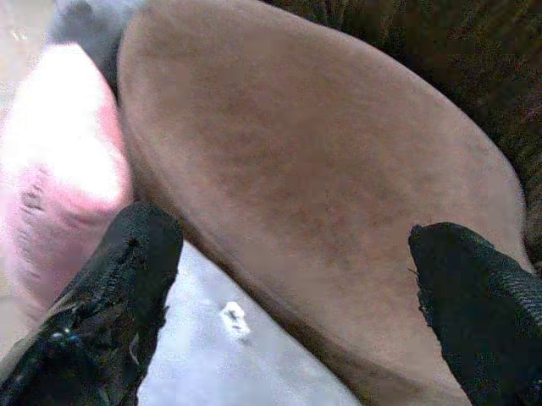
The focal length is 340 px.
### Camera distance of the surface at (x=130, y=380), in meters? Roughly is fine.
0.07 meters.

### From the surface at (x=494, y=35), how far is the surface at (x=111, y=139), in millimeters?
548 millimeters.

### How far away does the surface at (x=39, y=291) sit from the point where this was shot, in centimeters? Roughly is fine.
36 centimeters.

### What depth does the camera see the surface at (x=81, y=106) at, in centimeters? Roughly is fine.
36 centimeters.

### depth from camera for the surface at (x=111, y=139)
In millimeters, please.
357 millimeters.

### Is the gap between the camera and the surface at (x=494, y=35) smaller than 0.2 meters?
Nope.

